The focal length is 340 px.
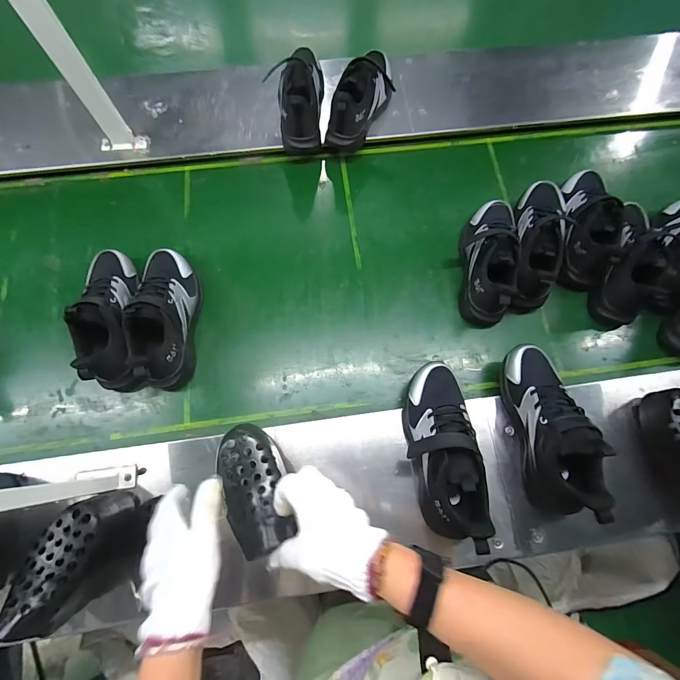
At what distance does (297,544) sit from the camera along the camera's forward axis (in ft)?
1.14

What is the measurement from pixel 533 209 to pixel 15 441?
967 millimetres

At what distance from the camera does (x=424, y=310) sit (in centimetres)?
64.4

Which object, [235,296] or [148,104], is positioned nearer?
[235,296]

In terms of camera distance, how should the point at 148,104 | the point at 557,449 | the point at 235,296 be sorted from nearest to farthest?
the point at 557,449, the point at 235,296, the point at 148,104

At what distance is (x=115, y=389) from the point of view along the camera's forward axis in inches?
22.83

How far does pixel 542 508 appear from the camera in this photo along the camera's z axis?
50.6cm

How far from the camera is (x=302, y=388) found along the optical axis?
0.59 m

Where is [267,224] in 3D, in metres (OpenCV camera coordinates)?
(-0.145, -0.228, 0.679)

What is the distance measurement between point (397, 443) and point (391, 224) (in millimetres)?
431

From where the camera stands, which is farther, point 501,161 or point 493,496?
point 501,161

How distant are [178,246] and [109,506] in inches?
18.04

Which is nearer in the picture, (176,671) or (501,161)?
(176,671)

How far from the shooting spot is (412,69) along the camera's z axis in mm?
786

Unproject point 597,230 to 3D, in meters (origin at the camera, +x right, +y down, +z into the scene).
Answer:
(0.457, -0.194, 0.606)

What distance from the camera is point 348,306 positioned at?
2.099ft

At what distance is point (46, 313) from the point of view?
618 millimetres

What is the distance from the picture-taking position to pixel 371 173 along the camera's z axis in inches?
29.16

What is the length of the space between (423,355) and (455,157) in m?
0.48

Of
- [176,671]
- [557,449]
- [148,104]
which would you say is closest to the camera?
[176,671]

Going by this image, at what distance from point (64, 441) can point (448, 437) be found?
23.93 inches

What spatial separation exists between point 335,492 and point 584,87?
100.8 cm

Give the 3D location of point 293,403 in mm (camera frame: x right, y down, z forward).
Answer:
(-80, 109, 587)
